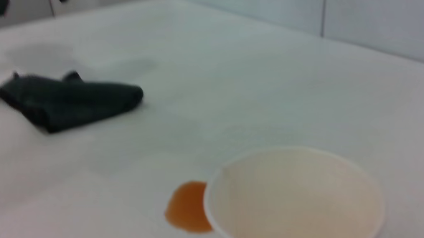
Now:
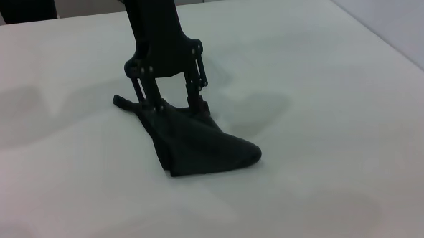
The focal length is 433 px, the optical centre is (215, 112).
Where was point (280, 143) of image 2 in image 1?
[161, 89]
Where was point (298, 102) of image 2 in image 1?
[170, 60]
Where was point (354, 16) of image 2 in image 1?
[205, 2]
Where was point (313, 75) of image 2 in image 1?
[180, 42]
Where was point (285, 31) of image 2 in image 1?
[145, 20]
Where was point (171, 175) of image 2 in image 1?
[50, 132]
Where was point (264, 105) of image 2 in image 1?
[138, 68]
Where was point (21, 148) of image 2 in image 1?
out of view
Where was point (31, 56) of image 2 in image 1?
out of view
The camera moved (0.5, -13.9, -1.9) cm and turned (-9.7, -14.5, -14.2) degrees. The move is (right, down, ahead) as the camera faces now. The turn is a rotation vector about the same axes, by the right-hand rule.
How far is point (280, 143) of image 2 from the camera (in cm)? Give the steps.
In image 1: (161, 89)
Lens distortion: small
Without the rotation = (161, 89) rotated by (9.7, 14.5, 14.2) degrees = (287, 15)
Parallax in y = 15 - 143 = -128 px
Pixels from centre = 15 - 112 = -97 px
Depth = (focal length * move down - pixels from centre * move ahead) / parallax = (433 * (-13.9) - (-97) * (-1.9)) / (-128) = (-6018.7 - 184.3) / (-128) = -6203 / (-128) = 48.5 cm
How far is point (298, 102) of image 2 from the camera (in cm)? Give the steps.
In image 1: (170, 60)
Lens distortion: small
Without the rotation = (170, 60) rotated by (9.7, 14.5, 14.2) degrees = (304, -13)
Parallax in y = -13 - 102 = -115 px
Pixels from centre = -13 - 112 = -125 px
Depth = (focal length * move down - pixels from centre * move ahead) / parallax = (433 * (-13.9) - (-125) * (-1.9)) / (-115) = (-6018.7 - 237.5) / (-115) = -6256.2 / (-115) = 54.4 cm
